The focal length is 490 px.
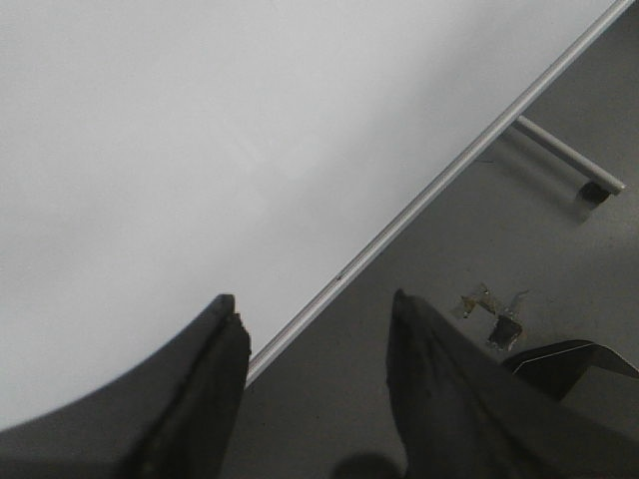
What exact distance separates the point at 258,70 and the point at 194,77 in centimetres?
4.4

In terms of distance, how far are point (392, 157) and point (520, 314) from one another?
31.74 inches

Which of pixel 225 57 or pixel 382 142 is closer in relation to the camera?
pixel 225 57

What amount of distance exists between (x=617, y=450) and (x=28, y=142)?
11.57 inches

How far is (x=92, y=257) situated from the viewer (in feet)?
1.008

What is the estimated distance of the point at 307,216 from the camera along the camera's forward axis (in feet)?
1.282

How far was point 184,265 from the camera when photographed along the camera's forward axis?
34.4 centimetres

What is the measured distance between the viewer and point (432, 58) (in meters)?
0.406

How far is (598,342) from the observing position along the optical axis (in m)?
1.033

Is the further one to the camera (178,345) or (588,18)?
(588,18)

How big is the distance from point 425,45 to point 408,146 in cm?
8.3

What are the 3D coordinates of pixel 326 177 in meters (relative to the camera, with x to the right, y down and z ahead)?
(0.005, -0.032, 0.388)

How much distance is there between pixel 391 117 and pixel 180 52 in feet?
0.593

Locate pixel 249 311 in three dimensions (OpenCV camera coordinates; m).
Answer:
(-0.057, 0.075, 0.391)

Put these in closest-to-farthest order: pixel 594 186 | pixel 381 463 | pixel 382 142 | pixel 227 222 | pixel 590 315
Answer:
pixel 227 222
pixel 382 142
pixel 381 463
pixel 590 315
pixel 594 186

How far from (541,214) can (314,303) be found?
3.044 ft

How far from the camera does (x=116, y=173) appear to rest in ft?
0.980

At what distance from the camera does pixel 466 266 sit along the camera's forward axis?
112.8 centimetres

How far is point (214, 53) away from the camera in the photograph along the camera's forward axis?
306 millimetres

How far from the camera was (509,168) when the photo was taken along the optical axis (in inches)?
48.53

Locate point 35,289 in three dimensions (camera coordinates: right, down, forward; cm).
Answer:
(-17.0, 4.3, 29.5)

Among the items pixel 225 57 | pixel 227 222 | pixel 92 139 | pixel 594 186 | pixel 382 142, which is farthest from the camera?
pixel 594 186

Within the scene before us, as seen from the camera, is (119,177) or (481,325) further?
(481,325)
